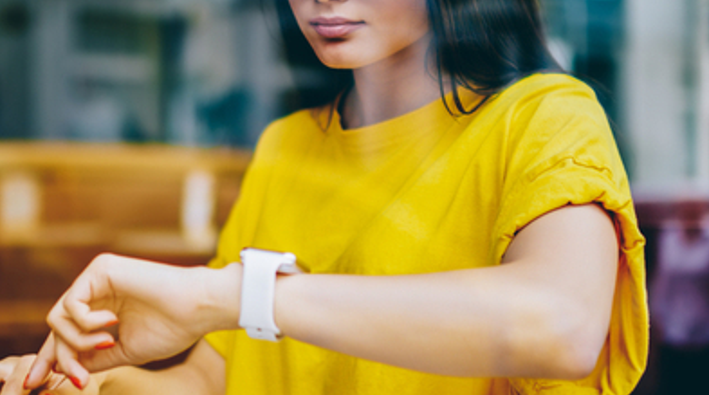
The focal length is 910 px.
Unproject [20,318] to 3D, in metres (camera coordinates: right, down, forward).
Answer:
(-0.88, 0.32, 2.33)

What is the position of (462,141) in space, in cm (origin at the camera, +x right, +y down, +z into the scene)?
(10, -5, 87)

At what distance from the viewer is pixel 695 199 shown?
4053 mm

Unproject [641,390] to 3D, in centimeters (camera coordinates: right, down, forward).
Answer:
(42, 28, 141)

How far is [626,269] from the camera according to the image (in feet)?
2.49

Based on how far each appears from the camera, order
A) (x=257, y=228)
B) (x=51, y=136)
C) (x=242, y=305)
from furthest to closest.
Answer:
(x=51, y=136), (x=257, y=228), (x=242, y=305)

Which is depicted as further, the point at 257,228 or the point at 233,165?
the point at 233,165

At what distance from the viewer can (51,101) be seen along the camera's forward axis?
6870mm

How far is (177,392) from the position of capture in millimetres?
977

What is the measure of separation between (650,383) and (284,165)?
92 centimetres

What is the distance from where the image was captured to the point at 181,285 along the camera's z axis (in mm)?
661

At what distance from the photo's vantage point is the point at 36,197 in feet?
13.2

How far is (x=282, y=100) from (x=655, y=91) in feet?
13.0

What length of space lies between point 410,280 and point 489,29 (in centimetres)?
33

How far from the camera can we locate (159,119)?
7.27 meters

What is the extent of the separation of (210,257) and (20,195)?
3.38 meters

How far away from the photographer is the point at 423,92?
92cm

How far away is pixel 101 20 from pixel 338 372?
23.0 feet

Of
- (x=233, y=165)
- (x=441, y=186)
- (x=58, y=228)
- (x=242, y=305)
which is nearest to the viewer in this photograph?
(x=242, y=305)

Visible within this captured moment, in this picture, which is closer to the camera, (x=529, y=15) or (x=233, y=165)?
(x=529, y=15)

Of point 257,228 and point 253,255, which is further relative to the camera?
point 257,228

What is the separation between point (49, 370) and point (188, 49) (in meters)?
7.05

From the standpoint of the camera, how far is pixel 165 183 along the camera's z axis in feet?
12.6
